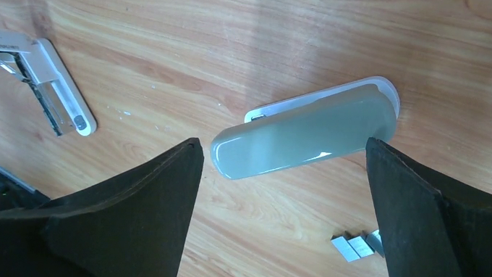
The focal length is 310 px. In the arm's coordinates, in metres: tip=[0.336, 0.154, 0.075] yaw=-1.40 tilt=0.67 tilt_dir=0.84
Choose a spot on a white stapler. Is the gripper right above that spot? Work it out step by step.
White stapler: pixel (6, 46)
Where the gripper would land: (283, 134)
Offset right in the picture ≈ -0.284 m
Offset up in the picture ≈ 0.025 m
Picture right, in the arm's axes = (cos(yaw), sin(yaw)) = (cos(-1.40), sin(-1.40)) = (0.170, -0.985)
Picture up, in the arm's axes = (-sin(yaw), cos(yaw)) = (0.985, 0.170)
Move = offset right × picture right + offset up × picture up = -0.284 × (0.170, -0.985) + 0.025 × (0.985, 0.170) = (-0.024, 0.284) m
New position = tip + move = (0.336, 0.154) + (-0.024, 0.284) = (0.312, 0.438) m
Distance to move = √((-0.024)² + 0.284²) = 0.285 m
Lined up (within 0.02 m)? 0.285 ≥ 0.02, so no
